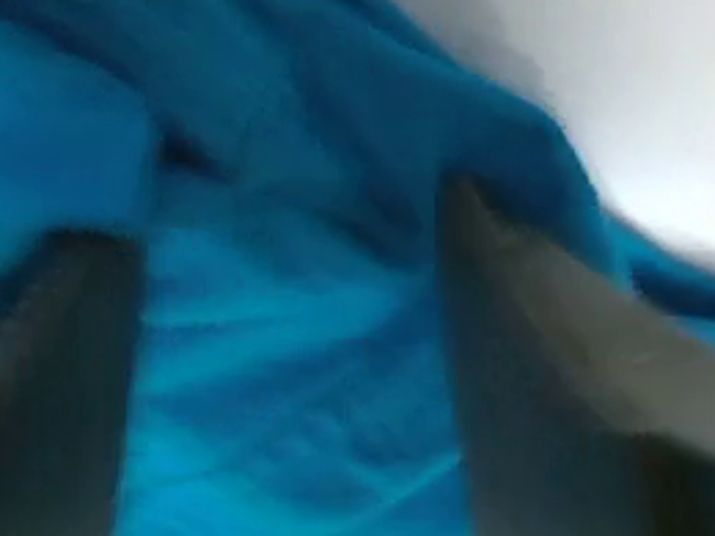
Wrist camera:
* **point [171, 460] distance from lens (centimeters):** 18.9
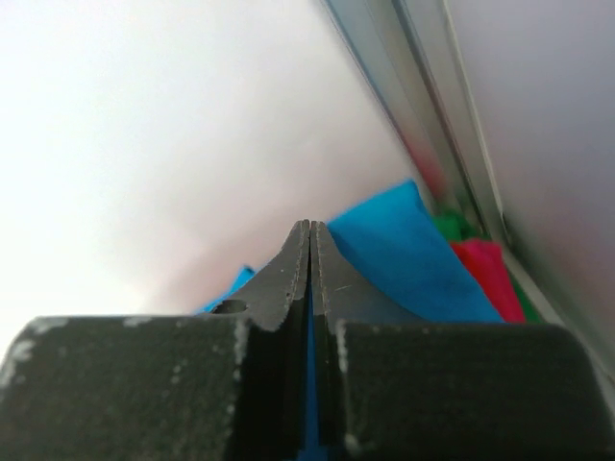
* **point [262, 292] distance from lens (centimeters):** 7.9
